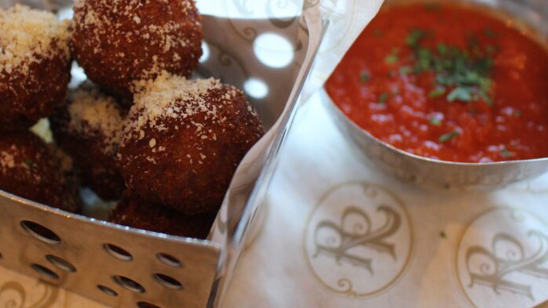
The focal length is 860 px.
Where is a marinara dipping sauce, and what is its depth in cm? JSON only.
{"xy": [456, 84], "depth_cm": 29.6}
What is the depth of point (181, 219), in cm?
22.7
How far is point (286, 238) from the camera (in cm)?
25.3
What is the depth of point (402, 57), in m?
0.31
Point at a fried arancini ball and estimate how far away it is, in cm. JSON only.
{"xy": [185, 141], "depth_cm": 21.9}
